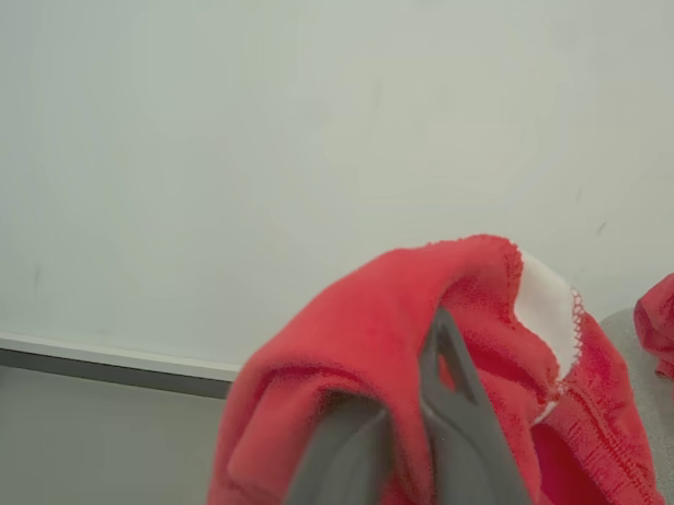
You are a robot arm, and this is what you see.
- camera depth of the surface at (289, 54): 62.8 cm
- range to the surface at (472, 79): 57.1 cm
- the surface at (59, 87) vs the surface at (553, 111) farther: The surface at (59, 87)
- depth reading for the surface at (221, 179): 71.6 cm
